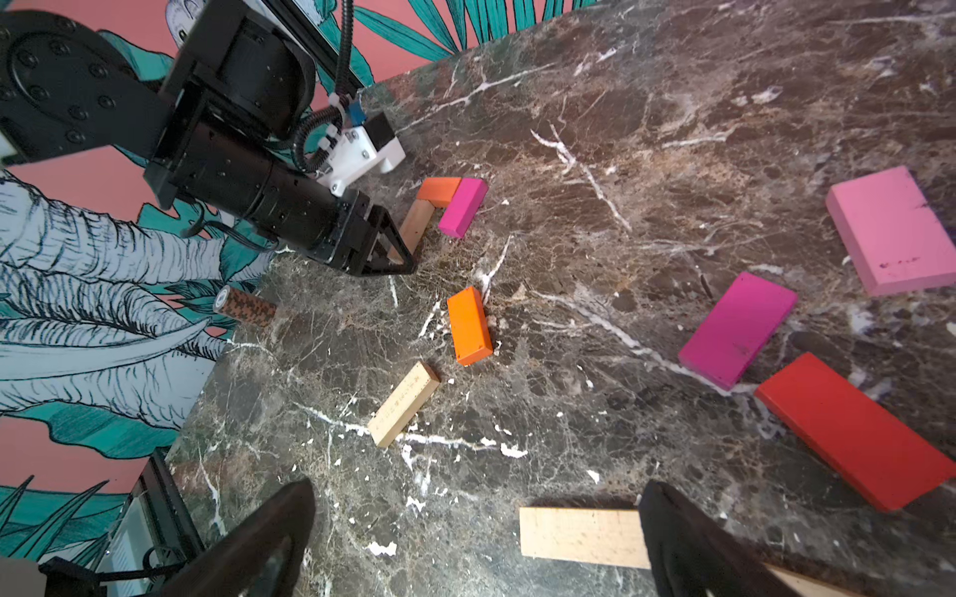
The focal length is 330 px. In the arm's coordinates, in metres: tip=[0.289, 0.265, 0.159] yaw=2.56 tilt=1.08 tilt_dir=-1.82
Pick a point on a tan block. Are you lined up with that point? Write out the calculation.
Tan block: pixel (579, 538)
Where the gripper would land, going straight down: (594, 506)
Error right in the image ~ -0.011 m
Error up in the image ~ -0.014 m
Image right, in the arm's axes = (cos(yaw), sin(yaw)) = (cos(2.56), sin(2.56)) = (-0.836, 0.549)
Image up, in the arm's axes = (-sin(yaw), cos(yaw)) = (-0.549, -0.836)
Move = error right * image right + error up * image up = -0.011 * (-0.836, 0.549) + (-0.014) * (-0.549, -0.836) = (0.017, 0.006) m
Goal = tip + move = (0.289, 0.265) + (0.017, 0.006) = (0.306, 0.271) m
Length of the move = sqrt(0.017**2 + 0.006**2) = 0.018 m
Lined up (within 0.02 m)? 0.018 < 0.02, so yes
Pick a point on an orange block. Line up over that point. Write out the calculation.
Orange block: pixel (468, 326)
Where the gripper would land, going straight down: (594, 506)
Error right in the image ~ -0.084 m
Error up in the image ~ 0.126 m
Image right, in the arm's axes = (cos(yaw), sin(yaw)) = (cos(2.56), sin(2.56)) = (-0.836, 0.549)
Image up, in the arm's axes = (-sin(yaw), cos(yaw)) = (-0.549, -0.836)
Move = error right * image right + error up * image up = -0.084 * (-0.836, 0.549) + 0.126 * (-0.549, -0.836) = (0.001, -0.151) m
Goal = tip + move = (0.289, 0.265) + (0.001, -0.151) = (0.290, 0.114) m
Length of the move = sqrt(0.001**2 + (-0.151)**2) = 0.151 m
Lined up before moving (within 0.02 m)? 0.151 >= 0.02, so no
